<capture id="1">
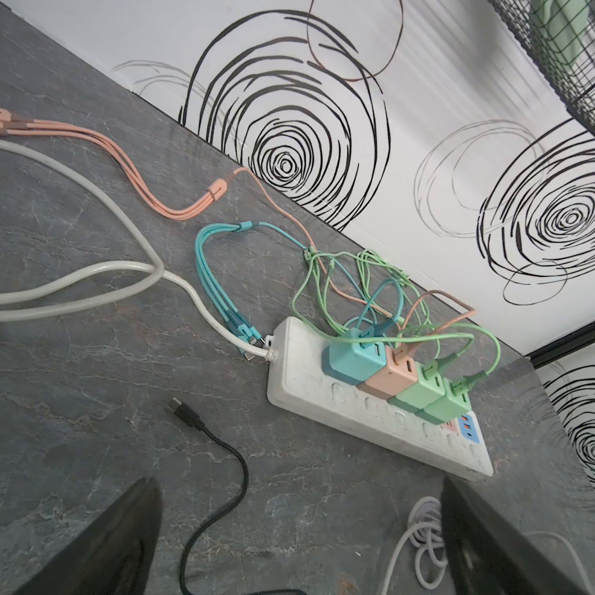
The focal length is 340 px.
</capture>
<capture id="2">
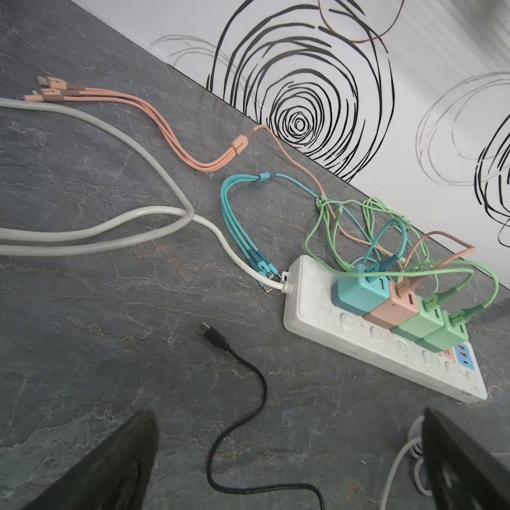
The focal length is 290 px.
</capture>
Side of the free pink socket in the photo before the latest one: right.
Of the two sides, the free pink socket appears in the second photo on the right.
